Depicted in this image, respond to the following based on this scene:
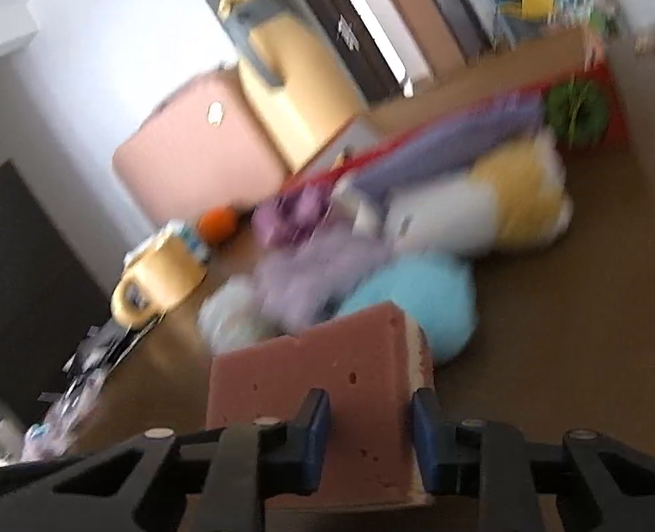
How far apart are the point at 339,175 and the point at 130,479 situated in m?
0.396

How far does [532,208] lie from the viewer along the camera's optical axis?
27.0cm

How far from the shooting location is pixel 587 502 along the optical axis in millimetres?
69

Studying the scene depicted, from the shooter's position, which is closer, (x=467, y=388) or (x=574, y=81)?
(x=467, y=388)

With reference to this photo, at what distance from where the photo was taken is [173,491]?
0.286ft

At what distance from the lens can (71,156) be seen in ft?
12.176

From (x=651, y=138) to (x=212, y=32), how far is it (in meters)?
3.027

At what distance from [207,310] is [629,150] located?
0.346 m

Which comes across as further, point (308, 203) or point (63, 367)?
point (63, 367)

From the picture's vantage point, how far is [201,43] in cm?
288.8

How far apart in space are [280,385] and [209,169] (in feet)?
2.262

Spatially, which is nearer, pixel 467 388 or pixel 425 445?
pixel 425 445

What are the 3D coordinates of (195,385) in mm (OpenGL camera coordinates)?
(-114, -101, -409)

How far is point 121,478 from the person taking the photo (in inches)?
3.41

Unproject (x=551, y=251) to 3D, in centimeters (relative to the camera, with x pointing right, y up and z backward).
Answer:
(13.4, 0.9, -27.8)

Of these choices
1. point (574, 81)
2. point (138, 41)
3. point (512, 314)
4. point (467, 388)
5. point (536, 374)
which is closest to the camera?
point (536, 374)

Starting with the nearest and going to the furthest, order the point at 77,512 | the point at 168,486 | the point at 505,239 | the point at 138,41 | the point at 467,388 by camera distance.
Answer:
the point at 77,512, the point at 168,486, the point at 467,388, the point at 505,239, the point at 138,41

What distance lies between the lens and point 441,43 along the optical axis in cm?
467.2

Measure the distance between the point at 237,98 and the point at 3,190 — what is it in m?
0.397

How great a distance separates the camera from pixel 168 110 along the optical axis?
2.513ft

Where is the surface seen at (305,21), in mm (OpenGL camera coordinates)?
(-225, 2121, -3973)

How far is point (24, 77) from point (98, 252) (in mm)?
1732

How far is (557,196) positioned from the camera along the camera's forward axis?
270 mm
